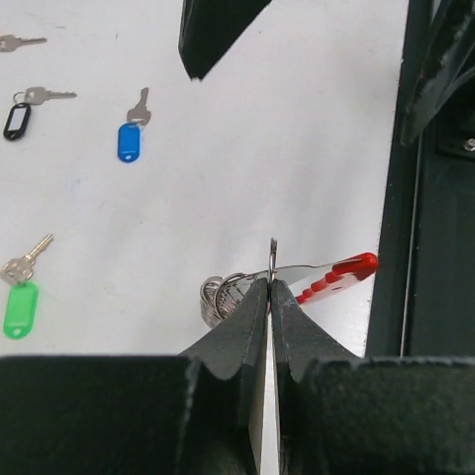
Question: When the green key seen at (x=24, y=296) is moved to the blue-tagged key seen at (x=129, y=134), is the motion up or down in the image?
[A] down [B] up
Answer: [B]

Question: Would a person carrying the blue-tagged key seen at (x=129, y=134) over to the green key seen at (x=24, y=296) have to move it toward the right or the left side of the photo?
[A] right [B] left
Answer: [B]

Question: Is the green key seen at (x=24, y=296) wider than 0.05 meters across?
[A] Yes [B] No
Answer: [B]

